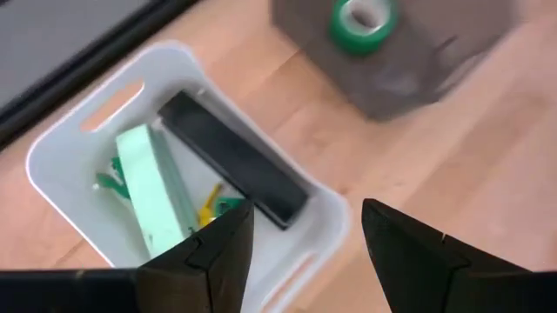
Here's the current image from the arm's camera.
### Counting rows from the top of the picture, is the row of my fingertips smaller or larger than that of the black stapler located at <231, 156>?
Larger

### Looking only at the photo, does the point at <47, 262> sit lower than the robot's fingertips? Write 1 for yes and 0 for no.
1

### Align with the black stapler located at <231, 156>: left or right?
Left

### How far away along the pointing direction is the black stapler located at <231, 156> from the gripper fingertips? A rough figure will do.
11 cm

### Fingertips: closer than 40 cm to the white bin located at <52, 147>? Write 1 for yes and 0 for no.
1

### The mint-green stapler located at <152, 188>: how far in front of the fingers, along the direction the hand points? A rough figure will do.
9 cm

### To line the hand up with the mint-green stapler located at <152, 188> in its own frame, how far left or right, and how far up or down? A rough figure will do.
Left by 11 cm / down by 4 cm

